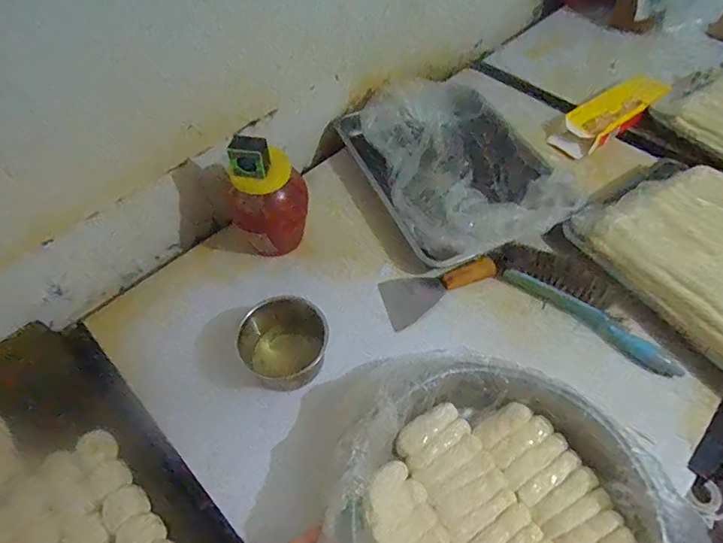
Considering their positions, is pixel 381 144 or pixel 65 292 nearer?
pixel 65 292

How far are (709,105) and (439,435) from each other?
1.09 m

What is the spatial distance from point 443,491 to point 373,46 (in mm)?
949

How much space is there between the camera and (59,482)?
631 mm

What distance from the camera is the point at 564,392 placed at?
59.6 centimetres

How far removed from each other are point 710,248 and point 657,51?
821mm

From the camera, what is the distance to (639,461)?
21.62 inches

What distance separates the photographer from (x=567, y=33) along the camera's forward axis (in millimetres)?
1266

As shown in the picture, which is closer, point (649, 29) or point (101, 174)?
point (101, 174)

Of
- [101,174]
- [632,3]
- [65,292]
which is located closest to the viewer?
[101,174]

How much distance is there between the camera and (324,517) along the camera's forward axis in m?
0.50

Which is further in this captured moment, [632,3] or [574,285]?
[632,3]

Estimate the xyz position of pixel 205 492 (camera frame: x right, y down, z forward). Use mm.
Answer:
(-216, 306, 629)

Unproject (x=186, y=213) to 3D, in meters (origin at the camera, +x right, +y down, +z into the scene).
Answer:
(-0.328, -0.107, 0.849)

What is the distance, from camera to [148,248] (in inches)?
34.22

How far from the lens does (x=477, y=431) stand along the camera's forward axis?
62.6 cm

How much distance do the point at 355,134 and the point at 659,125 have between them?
27.44 inches

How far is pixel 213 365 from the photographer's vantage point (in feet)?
2.31

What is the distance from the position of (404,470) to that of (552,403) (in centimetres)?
21.2

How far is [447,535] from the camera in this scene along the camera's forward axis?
55.0 cm

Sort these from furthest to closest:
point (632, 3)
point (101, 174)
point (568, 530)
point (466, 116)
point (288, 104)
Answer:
point (632, 3)
point (466, 116)
point (288, 104)
point (101, 174)
point (568, 530)

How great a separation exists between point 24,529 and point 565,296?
867 mm

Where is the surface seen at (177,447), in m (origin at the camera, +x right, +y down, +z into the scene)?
(-0.268, 0.256, 0.662)
